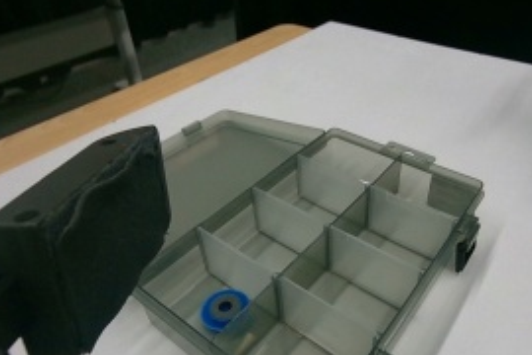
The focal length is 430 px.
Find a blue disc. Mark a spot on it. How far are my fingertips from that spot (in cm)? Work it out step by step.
Where the fingertips would meet: at (350, 145), depth ≈ 10.8 cm
Blue disc: at (225, 304), depth ≈ 25.8 cm
Ahead = object depth − fingertip depth = 25.8 − 10.8 = 15.0 cm
Right of the fingertips ≈ -6.9 cm
Down from the fingertips ≈ 9.0 cm
Straight-line distance = √(ahead² + right² + down²) = √(15.0² + (-6.9)² + 9.0²) = 18.8 cm
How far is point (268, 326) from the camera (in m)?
0.245
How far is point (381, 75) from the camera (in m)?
0.548
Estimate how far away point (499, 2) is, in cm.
87.0
